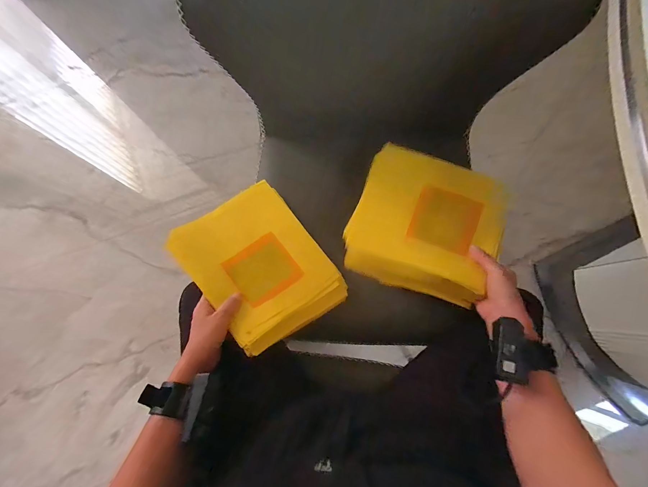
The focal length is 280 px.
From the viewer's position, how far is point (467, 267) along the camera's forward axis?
448 mm

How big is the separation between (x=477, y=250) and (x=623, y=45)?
0.876 feet

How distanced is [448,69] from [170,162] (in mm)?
988

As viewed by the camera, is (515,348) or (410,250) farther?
(410,250)

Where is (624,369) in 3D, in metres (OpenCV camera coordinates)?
(0.908, 0.378, 0.855)

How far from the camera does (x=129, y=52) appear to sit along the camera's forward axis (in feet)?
3.948

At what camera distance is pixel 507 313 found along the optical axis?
0.398m

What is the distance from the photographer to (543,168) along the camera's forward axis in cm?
106.4

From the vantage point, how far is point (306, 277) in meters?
0.490

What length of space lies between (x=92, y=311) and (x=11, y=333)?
1.211 feet

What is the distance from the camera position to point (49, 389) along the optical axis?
0.917 metres

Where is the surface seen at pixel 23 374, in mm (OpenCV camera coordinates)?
(-1001, 435, 945)

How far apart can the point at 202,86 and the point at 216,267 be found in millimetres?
984

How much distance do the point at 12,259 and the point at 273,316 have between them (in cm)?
117.6

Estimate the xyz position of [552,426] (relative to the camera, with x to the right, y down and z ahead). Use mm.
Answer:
(233, 186, 288)

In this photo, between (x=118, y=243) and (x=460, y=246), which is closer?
(x=460, y=246)

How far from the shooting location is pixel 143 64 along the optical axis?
122.1cm

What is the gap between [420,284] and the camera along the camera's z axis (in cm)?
49.1

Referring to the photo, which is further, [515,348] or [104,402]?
[104,402]

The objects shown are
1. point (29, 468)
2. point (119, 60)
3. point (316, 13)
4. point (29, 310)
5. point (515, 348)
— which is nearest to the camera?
point (515, 348)

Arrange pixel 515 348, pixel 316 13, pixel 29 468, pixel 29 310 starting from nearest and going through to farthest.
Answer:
pixel 515 348
pixel 316 13
pixel 29 468
pixel 29 310

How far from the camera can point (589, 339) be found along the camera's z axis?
0.895m

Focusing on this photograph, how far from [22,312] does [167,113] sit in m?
0.914
